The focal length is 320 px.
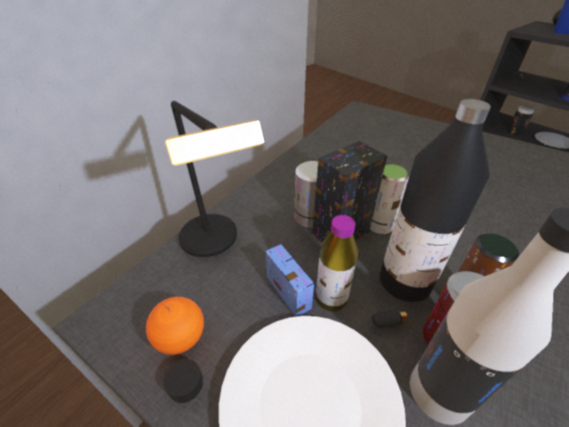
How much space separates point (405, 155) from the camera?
2.855 feet

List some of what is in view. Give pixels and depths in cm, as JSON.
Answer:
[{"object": "bottle", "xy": [493, 328], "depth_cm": 27.6}, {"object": "box", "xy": [348, 188], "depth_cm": 51.0}, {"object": "can", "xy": [389, 198], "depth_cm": 57.9}]

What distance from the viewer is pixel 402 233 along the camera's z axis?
1.511 feet

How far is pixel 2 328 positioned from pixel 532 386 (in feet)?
6.281

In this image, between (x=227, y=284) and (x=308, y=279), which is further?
(x=227, y=284)

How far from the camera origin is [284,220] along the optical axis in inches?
26.54

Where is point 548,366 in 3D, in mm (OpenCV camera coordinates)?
(366, 211, 447)

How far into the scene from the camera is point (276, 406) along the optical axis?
40.5 centimetres

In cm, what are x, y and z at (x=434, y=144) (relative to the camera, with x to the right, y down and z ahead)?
(18.0, -8.3, 38.8)

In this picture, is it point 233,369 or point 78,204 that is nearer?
point 233,369

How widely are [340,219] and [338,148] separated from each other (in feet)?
1.687

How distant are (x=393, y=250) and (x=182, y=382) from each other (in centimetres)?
34.5

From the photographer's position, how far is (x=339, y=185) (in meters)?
0.511

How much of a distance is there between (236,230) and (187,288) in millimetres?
156

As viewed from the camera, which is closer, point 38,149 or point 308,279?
point 308,279

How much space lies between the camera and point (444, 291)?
415 mm

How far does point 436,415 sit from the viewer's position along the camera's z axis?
0.389 meters

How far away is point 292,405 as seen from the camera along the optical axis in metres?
0.407
